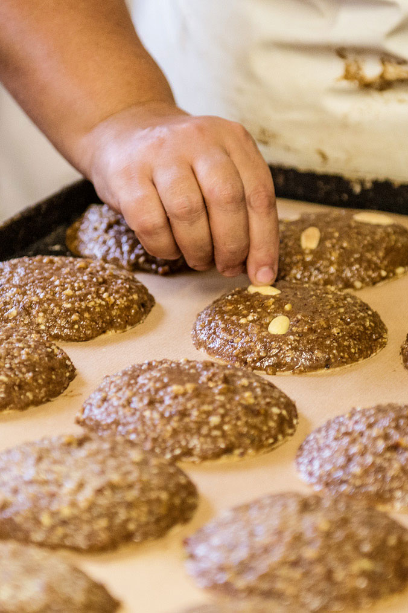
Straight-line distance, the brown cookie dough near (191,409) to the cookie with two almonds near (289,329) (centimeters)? Looks like 8.0 cm.
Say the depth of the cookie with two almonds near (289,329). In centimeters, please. About 46.8 cm from the camera.
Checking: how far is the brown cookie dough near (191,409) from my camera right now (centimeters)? Estimated at 41.0 cm.
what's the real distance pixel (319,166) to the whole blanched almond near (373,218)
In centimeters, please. They're about 7.9 cm apart.
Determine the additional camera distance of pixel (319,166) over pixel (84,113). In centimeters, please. About 9.0 cm further away.
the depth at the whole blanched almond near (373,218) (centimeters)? Looks like 55.9 cm.
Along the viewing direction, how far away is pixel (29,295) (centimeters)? Depth: 49.2 cm.
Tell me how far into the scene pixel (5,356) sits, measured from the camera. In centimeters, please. Depth: 44.4 cm.
